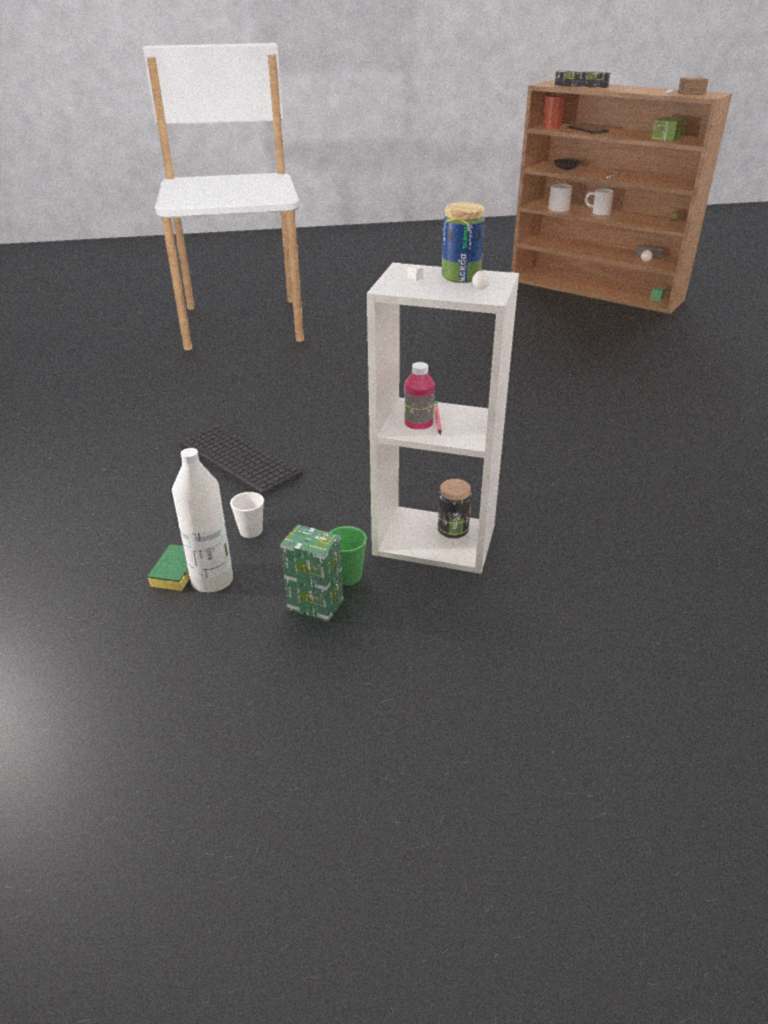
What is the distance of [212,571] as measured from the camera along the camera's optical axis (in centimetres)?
154.5

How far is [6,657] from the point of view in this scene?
1429 mm

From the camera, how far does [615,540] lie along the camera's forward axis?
170.7 centimetres

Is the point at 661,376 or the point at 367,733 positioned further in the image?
the point at 661,376

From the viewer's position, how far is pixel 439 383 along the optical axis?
2353mm

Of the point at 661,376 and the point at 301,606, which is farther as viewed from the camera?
the point at 661,376

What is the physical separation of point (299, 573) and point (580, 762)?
23.75 inches

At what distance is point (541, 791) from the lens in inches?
46.87

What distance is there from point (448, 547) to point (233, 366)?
115.3 centimetres

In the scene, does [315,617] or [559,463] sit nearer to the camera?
[315,617]

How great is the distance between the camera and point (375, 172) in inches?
145.17

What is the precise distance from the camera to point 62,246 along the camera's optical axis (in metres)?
3.54

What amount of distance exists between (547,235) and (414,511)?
1.84 m

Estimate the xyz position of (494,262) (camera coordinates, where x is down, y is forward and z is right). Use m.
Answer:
(-1.085, 3.305, 0.480)

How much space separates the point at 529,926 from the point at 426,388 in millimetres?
918

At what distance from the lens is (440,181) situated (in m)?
3.77

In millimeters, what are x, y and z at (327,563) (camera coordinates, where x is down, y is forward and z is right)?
(97, 1426, -106)
